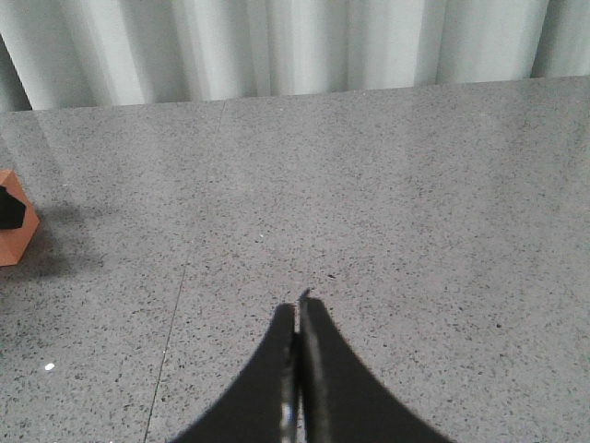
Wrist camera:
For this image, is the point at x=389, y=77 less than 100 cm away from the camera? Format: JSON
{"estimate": true}
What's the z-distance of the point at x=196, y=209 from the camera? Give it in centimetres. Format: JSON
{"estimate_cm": 45.4}
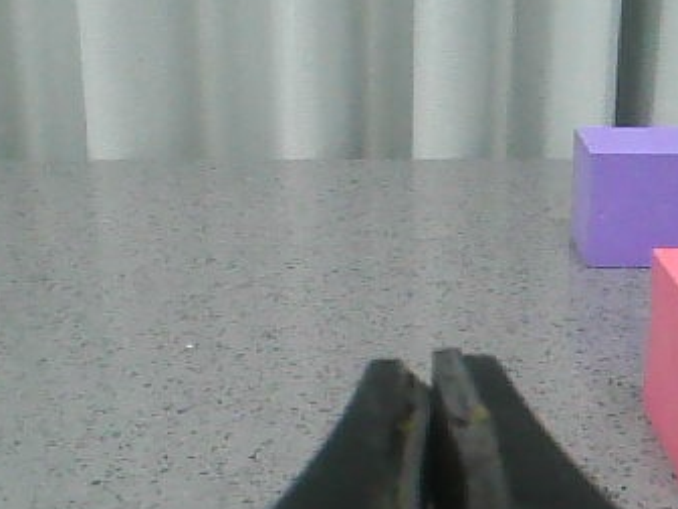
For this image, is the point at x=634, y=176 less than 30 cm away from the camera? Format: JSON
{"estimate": false}
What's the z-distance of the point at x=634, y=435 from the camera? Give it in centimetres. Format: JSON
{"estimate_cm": 33.5}
